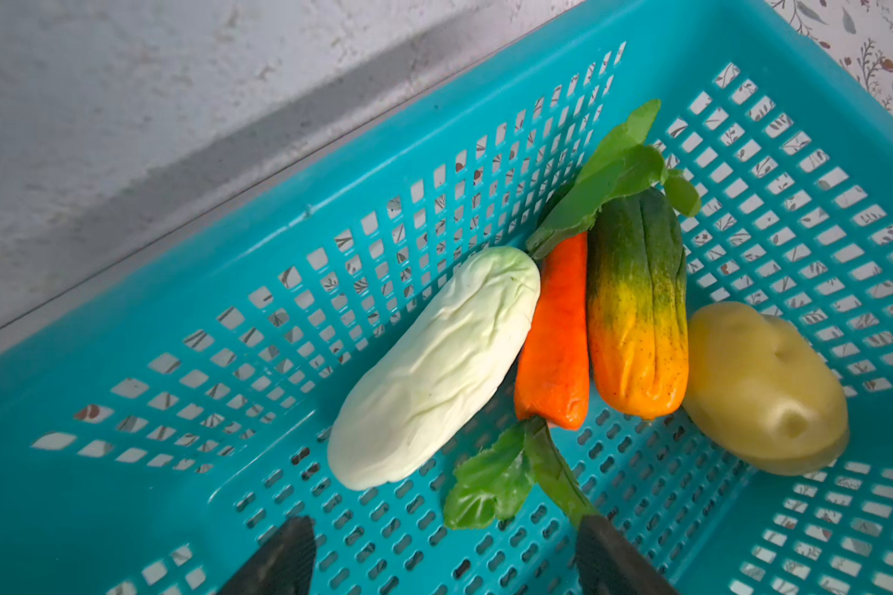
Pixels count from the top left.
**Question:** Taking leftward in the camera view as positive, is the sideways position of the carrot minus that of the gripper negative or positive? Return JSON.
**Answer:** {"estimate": "negative"}

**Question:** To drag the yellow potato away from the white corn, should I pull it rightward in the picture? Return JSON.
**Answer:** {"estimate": "yes"}

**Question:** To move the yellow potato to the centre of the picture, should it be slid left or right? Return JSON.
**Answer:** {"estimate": "left"}

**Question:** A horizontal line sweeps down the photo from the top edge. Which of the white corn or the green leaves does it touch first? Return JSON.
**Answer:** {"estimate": "the white corn"}

